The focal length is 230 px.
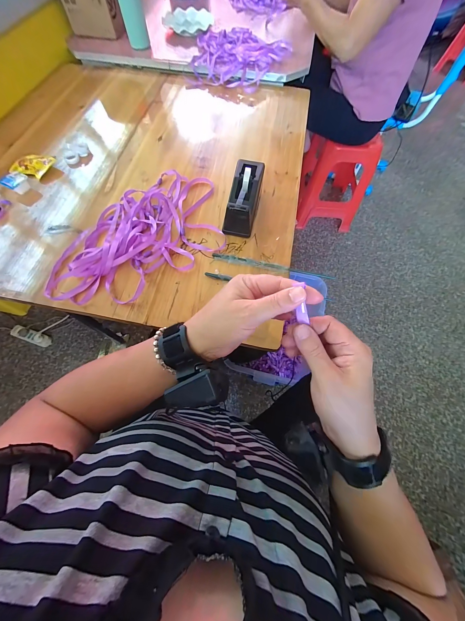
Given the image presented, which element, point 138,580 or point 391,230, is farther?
point 391,230

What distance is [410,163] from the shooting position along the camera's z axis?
1748 mm

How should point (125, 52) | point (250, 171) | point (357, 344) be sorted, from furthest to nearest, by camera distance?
1. point (125, 52)
2. point (250, 171)
3. point (357, 344)

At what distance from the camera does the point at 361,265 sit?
1340 mm

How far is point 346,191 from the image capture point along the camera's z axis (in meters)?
1.564

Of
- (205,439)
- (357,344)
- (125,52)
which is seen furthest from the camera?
(125,52)

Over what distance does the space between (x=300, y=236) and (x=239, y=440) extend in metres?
1.358

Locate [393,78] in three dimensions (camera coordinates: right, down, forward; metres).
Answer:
(0.568, -0.818, 0.806)

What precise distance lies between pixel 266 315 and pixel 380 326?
1.219 metres

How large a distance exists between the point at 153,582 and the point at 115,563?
2.7 centimetres

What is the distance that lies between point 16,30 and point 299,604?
1.341 metres

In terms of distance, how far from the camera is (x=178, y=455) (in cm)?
22.6

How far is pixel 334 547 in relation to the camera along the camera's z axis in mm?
212

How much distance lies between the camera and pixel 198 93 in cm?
74.3

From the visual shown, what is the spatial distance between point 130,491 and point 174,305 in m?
0.280

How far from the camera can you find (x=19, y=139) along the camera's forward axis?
0.606 meters

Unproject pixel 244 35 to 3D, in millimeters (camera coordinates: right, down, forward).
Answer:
(41, -942, 783)

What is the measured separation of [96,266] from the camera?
1.435 feet

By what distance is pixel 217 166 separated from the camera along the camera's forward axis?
0.568m

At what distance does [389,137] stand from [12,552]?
243.8 centimetres

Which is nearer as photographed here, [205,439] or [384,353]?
[205,439]

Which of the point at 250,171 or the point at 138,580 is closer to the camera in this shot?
the point at 138,580

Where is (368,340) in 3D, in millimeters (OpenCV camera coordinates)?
(682, 152, 1151)
